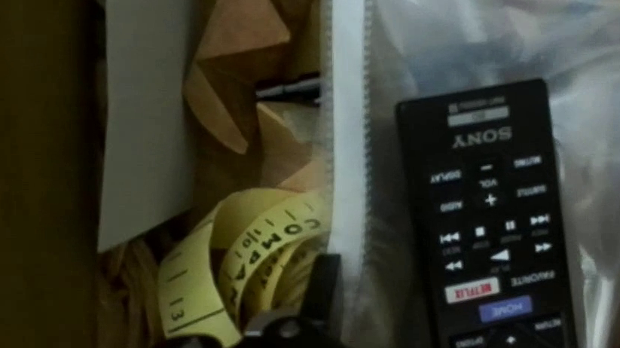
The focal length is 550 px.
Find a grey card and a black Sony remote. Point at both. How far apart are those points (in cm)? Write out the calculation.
Grey card: at (147, 77), depth ~ 13.6 cm
Black Sony remote: at (496, 227), depth ~ 15.7 cm
Offset across the image ~ 9.8 cm
Depth offset = 15.7 - 13.6 = 2.1 cm
Total distance = sqrt(offset across the image**2 + depth offset**2) = sqrt(9.8**2 + 2.1**2) = 10.0 cm
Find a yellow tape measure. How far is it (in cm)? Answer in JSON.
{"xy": [240, 264], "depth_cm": 14.8}
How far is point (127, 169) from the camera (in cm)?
13.0
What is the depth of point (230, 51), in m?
0.163
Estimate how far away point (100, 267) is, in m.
0.133
